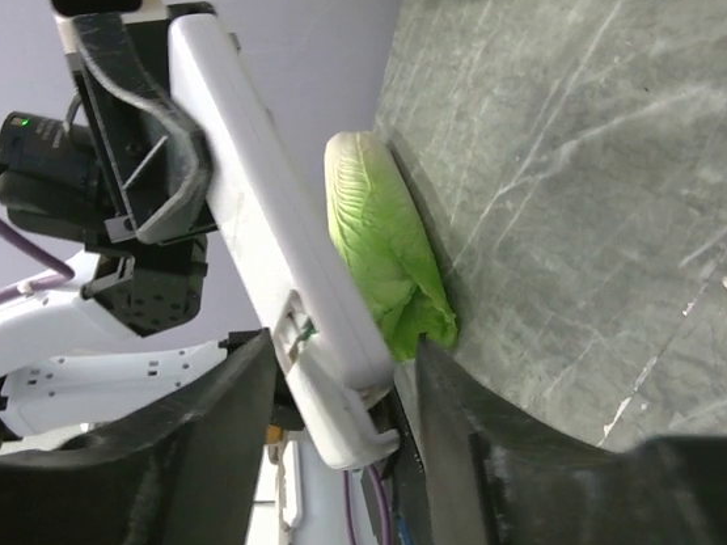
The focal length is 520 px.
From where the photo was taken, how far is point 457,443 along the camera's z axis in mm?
84

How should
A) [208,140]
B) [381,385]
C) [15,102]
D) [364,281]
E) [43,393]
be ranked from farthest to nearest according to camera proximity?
[15,102] → [43,393] → [364,281] → [208,140] → [381,385]

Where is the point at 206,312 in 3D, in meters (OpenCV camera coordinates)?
(-0.246, 0.063, 0.803)

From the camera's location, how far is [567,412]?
25.6cm

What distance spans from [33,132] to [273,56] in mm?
399

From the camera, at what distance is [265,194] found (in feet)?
0.463

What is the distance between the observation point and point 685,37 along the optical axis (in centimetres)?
21.3

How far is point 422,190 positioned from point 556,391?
25.2 centimetres

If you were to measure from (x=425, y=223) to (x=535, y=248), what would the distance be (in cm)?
16.9

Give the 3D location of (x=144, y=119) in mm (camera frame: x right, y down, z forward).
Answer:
(-90, -63, 213)

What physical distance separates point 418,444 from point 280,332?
0.300 meters

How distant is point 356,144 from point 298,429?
288mm

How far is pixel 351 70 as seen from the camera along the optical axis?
2.138 ft

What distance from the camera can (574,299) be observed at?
26.1 cm

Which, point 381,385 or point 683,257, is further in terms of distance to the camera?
point 683,257

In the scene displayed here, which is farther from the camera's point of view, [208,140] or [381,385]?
[208,140]

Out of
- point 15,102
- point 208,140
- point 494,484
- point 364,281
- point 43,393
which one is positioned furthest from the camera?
point 15,102

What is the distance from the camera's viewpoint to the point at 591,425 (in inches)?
9.45

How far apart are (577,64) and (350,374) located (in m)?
0.237

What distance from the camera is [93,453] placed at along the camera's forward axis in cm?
6.8

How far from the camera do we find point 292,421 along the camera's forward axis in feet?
1.596

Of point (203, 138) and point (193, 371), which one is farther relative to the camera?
point (193, 371)

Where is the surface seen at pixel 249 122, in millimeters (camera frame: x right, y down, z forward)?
(-33, -43, 150)
